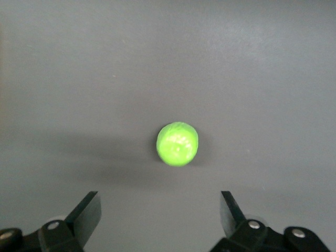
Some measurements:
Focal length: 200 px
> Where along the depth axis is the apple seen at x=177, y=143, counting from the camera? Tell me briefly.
The range from the camera to the apple seen at x=177, y=143 is 32.8 centimetres.
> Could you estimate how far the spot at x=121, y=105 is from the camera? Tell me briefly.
The camera sees the spot at x=121, y=105 at a depth of 38.1 centimetres.
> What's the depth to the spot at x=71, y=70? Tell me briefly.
The spot at x=71, y=70 lies at roughly 37.1 centimetres from the camera.
